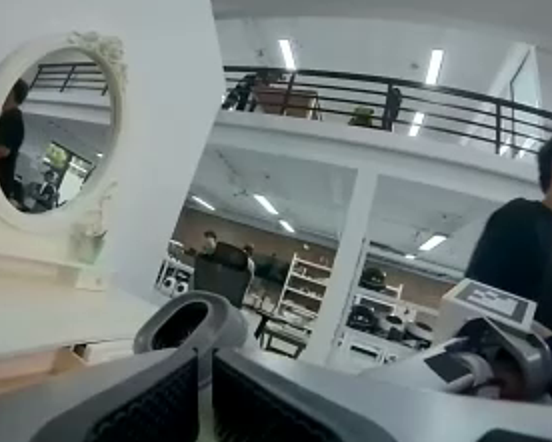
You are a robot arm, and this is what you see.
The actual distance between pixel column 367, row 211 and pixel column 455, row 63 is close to 3.28 m.
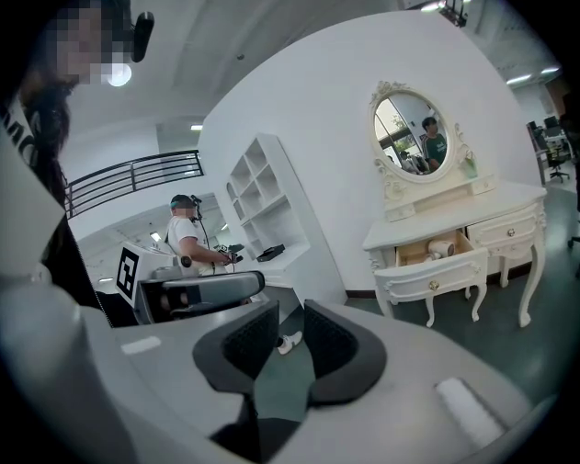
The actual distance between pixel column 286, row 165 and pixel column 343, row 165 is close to 0.50 m.
